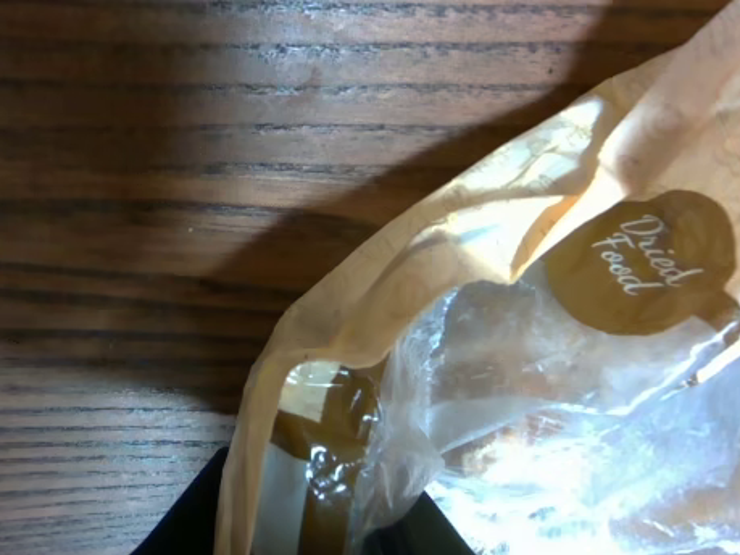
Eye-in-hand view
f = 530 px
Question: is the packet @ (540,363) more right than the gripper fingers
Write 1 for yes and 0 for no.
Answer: 1

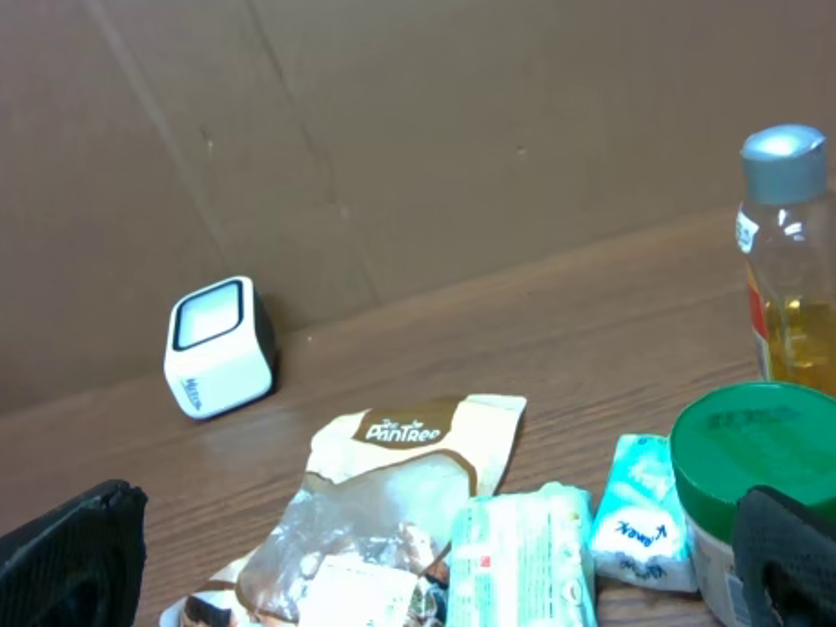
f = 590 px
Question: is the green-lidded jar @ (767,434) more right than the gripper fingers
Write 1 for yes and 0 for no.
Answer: 1

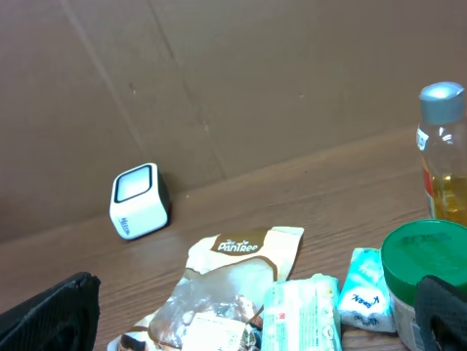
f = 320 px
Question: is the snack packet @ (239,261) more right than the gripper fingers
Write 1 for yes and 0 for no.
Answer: 0

